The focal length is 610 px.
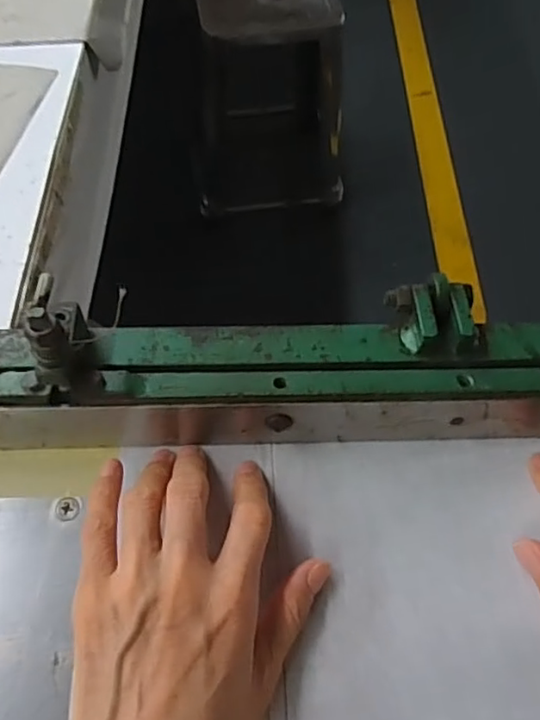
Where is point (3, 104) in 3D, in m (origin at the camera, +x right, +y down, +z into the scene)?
(-0.276, -0.264, 0.650)

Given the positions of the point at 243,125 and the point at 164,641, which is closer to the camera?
the point at 164,641

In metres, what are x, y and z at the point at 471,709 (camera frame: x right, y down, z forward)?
(0.087, 0.151, 0.261)

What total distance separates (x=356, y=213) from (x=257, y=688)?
1492 millimetres

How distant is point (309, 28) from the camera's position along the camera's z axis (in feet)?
4.171

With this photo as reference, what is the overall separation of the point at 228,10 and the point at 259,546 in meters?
1.294

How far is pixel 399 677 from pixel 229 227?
1423 millimetres

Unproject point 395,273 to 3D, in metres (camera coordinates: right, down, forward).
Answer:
(0.306, -0.208, 1.499)

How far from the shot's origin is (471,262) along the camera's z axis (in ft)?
5.120

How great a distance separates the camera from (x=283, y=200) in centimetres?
159.8

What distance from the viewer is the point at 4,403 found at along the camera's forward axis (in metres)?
0.293

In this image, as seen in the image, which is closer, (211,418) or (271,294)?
(211,418)

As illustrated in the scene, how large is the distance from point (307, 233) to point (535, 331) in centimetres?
137.0

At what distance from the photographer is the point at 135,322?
5.453ft

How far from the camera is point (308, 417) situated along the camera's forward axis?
30.8cm

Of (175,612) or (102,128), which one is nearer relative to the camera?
(175,612)

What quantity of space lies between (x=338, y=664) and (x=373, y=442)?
0.109 metres

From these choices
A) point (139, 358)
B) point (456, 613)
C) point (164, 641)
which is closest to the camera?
point (164, 641)

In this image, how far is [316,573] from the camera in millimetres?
278

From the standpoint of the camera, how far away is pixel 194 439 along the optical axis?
32.5 cm

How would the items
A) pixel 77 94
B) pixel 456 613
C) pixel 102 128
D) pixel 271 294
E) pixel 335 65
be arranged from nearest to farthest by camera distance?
pixel 456 613 → pixel 77 94 → pixel 102 128 → pixel 335 65 → pixel 271 294

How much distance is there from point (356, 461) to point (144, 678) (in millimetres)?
147

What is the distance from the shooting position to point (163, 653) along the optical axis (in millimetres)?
226
